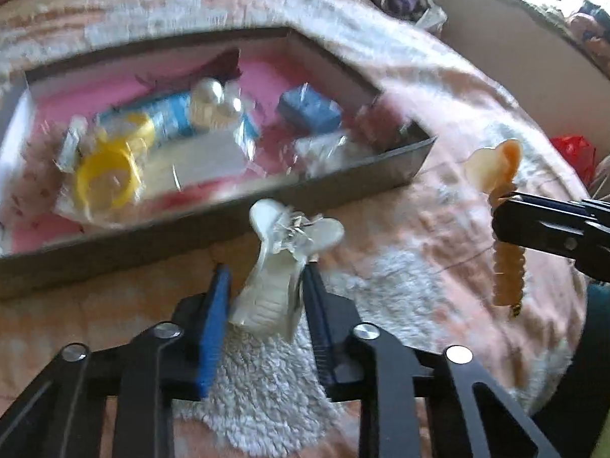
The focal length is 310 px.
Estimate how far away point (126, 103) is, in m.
0.243
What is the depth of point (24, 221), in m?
0.150
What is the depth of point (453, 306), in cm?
16.1
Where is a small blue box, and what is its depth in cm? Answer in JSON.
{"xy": [303, 105], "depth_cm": 21.8}
